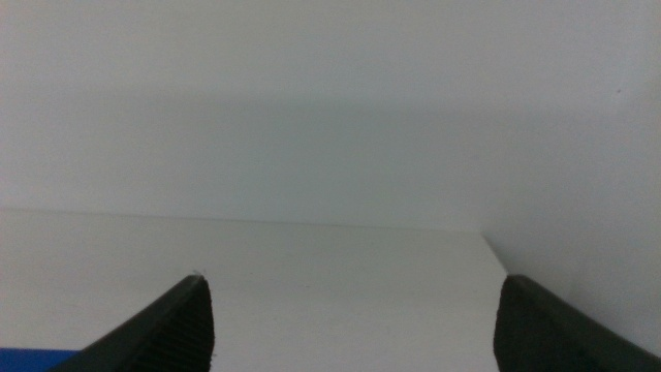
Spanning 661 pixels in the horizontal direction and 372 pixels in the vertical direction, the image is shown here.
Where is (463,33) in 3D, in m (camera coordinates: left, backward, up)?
(-0.173, -0.581, 0.192)

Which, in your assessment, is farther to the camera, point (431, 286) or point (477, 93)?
point (477, 93)

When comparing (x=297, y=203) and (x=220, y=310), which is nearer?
(x=220, y=310)

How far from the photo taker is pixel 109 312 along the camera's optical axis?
45.4 cm

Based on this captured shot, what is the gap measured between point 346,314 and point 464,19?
381 millimetres

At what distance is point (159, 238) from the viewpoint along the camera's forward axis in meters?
0.61

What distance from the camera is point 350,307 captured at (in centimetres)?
48.1

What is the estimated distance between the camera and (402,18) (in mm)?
574

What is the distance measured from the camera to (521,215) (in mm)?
667

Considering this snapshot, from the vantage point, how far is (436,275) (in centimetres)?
55.1

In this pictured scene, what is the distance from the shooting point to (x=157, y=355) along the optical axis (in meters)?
0.08

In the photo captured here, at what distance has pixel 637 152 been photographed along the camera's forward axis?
580mm

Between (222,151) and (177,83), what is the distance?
0.10m

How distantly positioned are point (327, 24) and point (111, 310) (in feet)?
1.32

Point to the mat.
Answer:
(30,359)

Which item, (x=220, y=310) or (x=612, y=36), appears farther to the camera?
(x=612, y=36)

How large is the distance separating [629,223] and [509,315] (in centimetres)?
59.1

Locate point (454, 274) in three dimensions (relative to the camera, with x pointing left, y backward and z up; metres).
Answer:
(-0.156, -0.555, -0.102)
